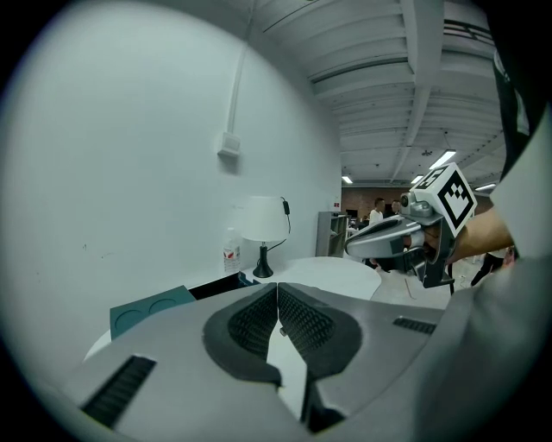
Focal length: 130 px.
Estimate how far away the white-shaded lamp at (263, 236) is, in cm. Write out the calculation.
True span ≈ 17.5 cm
Edge pixels: (242, 236), (286, 238)
Span in the image = sqrt((286 - 242)^2 + (238 - 236)^2) = 44 px
Distance = focal length * true span / span in the image = 130 * 17.5 / 44 = 51.7 cm
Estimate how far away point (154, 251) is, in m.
0.339
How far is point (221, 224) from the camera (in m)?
0.527
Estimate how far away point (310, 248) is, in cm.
120.0
